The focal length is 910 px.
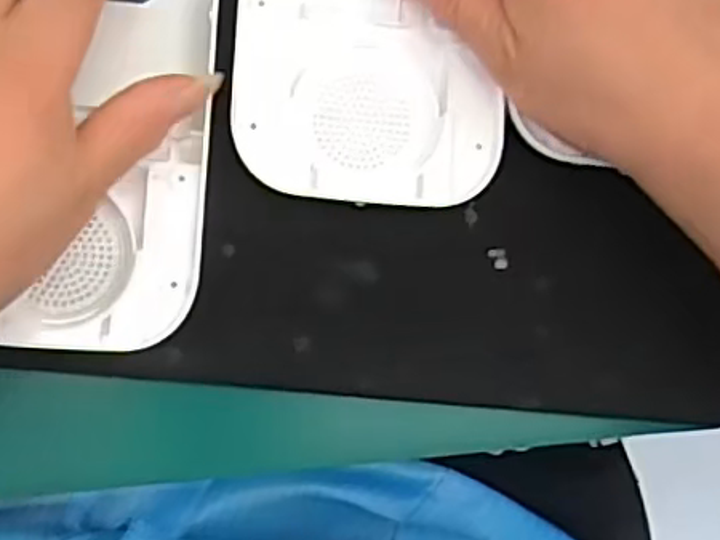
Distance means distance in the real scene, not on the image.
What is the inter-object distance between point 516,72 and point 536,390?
4.59 inches

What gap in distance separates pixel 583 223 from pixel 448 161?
5.6 centimetres

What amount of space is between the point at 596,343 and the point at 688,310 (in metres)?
0.037

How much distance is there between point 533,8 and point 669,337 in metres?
0.136

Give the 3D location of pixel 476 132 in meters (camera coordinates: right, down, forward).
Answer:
(0.040, -0.049, 0.326)

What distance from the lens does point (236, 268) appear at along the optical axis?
1.048 feet

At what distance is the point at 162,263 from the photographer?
29.8 centimetres

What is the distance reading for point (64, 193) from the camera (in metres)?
0.250

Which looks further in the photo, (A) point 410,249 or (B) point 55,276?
(A) point 410,249

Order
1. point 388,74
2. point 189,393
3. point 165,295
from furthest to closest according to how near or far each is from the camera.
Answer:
1. point 189,393
2. point 388,74
3. point 165,295

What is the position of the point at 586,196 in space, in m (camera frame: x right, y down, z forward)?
(0.081, -0.027, 0.339)

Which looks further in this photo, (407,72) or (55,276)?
(407,72)

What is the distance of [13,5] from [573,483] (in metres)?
0.345

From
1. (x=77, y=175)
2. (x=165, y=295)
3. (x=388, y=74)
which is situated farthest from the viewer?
(x=388, y=74)

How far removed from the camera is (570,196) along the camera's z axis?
33.9 cm

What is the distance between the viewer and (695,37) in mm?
283

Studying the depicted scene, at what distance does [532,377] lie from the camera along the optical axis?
34.2cm

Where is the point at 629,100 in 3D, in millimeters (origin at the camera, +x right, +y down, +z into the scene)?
(81, -52, 285)

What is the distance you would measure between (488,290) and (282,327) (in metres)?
0.078

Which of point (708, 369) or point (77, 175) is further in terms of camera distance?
point (708, 369)

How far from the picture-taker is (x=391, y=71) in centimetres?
32.7

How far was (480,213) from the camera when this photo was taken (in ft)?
1.110

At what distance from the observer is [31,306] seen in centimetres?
29.2
